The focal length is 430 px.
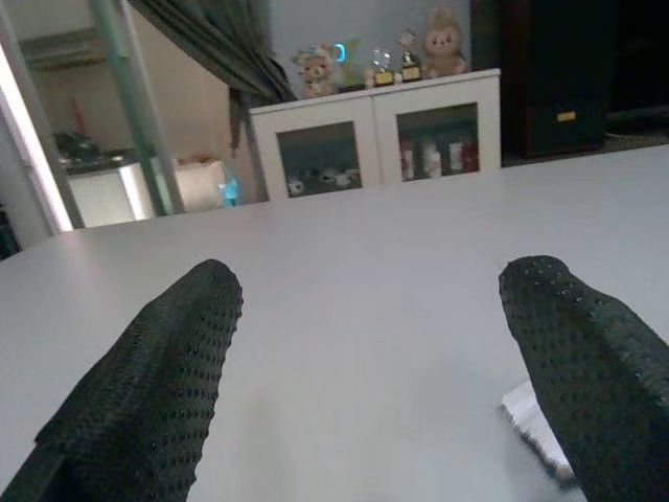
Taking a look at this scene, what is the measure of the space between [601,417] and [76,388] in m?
0.080

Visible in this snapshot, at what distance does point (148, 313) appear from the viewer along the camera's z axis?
7.4 centimetres

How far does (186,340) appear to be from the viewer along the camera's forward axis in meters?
0.073

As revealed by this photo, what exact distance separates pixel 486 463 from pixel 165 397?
167 mm

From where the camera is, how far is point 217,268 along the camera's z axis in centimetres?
9.4

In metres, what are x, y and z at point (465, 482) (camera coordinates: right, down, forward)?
(0.054, 0.098, 0.180)

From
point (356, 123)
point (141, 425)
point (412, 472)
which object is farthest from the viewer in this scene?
point (356, 123)

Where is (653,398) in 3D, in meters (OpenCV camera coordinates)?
(0.043, 0.020, 0.059)

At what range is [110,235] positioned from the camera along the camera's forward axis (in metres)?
0.732

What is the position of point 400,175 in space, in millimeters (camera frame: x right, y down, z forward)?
(172, -212, 1190)

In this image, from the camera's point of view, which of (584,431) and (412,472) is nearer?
(584,431)

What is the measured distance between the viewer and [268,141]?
3.739 feet

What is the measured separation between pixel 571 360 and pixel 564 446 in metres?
0.017

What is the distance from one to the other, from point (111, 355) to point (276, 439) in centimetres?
17.5

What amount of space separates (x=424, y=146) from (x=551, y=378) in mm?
1172

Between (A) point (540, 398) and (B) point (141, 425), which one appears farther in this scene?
(A) point (540, 398)

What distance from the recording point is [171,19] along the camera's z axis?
4.122ft

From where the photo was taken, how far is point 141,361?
6.4 cm

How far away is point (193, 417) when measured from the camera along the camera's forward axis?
7.3 centimetres

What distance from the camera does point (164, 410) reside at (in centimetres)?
6.4

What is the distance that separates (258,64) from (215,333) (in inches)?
54.57

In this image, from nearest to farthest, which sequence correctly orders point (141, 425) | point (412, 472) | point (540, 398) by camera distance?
point (141, 425), point (540, 398), point (412, 472)
